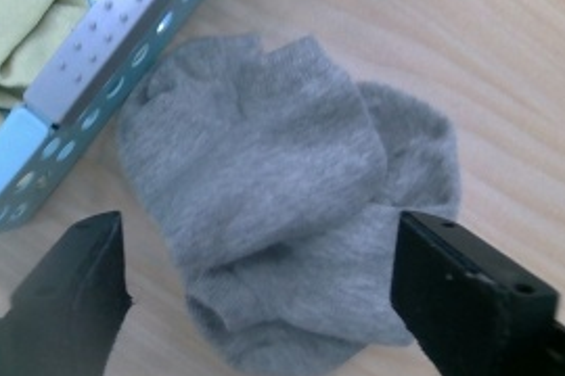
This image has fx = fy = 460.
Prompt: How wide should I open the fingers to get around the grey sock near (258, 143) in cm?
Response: 11.1cm

